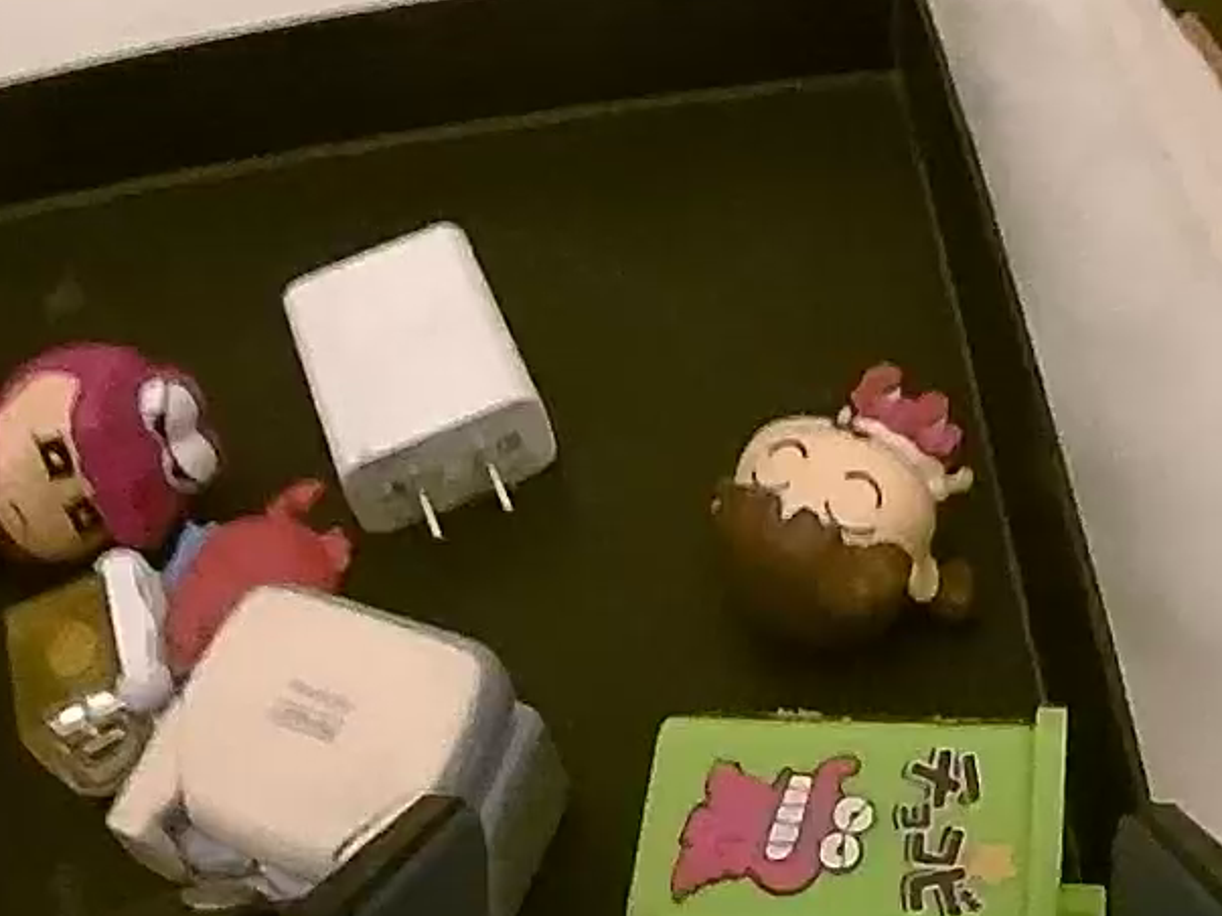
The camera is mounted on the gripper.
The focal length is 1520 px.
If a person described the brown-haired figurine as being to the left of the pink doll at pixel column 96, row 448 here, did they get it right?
No
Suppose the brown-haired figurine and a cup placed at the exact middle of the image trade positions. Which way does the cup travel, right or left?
Right
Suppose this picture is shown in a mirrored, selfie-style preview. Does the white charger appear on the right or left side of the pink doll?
Left
